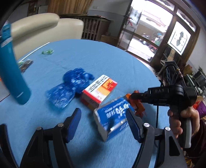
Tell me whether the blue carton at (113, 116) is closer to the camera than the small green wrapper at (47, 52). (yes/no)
yes
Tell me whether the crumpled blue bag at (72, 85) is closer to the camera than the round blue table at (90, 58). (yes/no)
yes
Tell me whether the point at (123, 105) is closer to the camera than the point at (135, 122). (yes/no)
no
